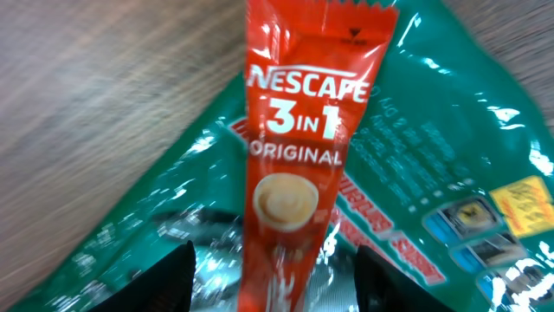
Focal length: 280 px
Prompt: Which lies at a shorter distance from the camera: the spot at pixel (155, 290) or the spot at pixel (185, 63)?
Response: The spot at pixel (155, 290).

Prompt: How much distance lies between the spot at pixel (421, 141) and the spot at pixel (270, 145), point to point? A rough figure will do. Write numbers in words.
Response: Forty-three millimetres.

Prompt: What distance separates the spot at pixel (421, 141) from the camera? A rough figure will do. Write numbers in words.
Response: Seventy-nine millimetres.

Prompt: Say the depth of the spot at pixel (221, 33). A rough figure will do. Write numbers in words.
Response: Eighty-nine millimetres.

Prompt: What's the camera's distance to the spot at pixel (437, 133)? A rough figure will do. Write numbers in words.
Response: Seventy-eight millimetres.

Prompt: Less than 50 millimetres between the lens and the spot at pixel (363, 287)? (yes/no)
Response: No.

Prompt: how far between the spot at pixel (437, 133) and the spot at pixel (155, 290)
A rough figure will do. Write numbers in words.
Response: Eighty-four millimetres.

Prompt: i need the depth for the spot at pixel (270, 145)
A rough figure will do. Write numbers in words.
Response: Seventy-one millimetres.

